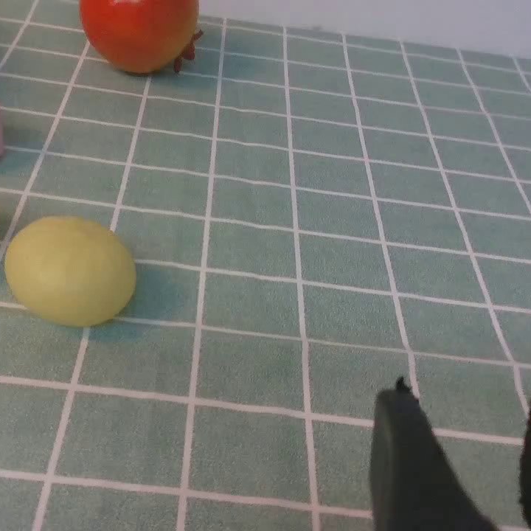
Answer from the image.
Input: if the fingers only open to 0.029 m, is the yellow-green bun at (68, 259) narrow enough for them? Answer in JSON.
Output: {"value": false}
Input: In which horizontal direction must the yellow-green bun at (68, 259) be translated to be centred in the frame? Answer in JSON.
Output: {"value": "right"}
